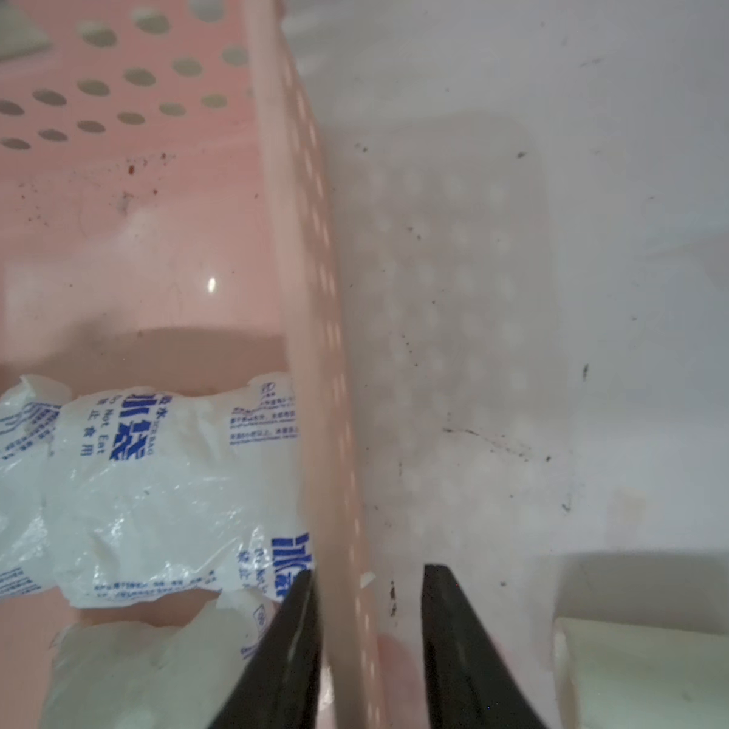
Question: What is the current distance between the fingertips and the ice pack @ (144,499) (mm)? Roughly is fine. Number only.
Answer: 74

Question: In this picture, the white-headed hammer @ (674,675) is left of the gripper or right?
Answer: right

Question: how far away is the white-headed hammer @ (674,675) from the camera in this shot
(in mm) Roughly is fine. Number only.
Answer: 112

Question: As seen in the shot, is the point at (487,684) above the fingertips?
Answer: no

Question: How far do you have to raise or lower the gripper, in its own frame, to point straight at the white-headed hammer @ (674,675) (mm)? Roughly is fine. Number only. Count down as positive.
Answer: +35

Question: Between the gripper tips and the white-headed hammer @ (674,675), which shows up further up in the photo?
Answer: the gripper tips

